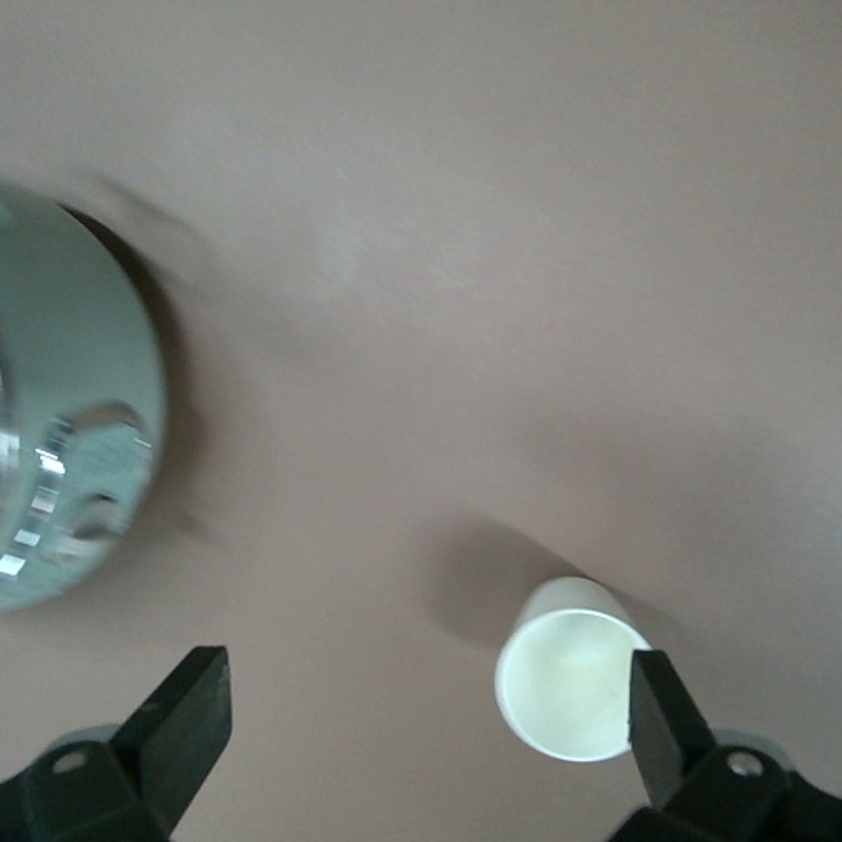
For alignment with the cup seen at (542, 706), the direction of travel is right.
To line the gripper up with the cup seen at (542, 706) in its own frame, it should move 4.6 cm to the right and 9.6 cm down.
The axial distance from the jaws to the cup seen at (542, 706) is 17.7 cm.
